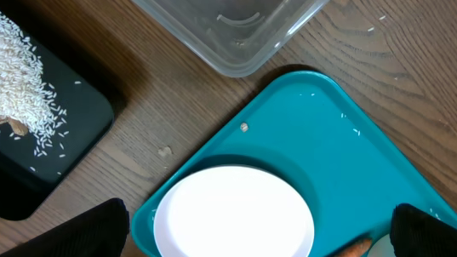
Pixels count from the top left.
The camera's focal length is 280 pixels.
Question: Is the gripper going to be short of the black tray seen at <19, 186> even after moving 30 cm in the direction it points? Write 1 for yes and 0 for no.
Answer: 0

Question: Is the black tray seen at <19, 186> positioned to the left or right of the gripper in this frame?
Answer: left

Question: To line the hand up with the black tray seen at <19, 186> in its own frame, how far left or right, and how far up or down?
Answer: 27.7 cm left / 13.9 cm down

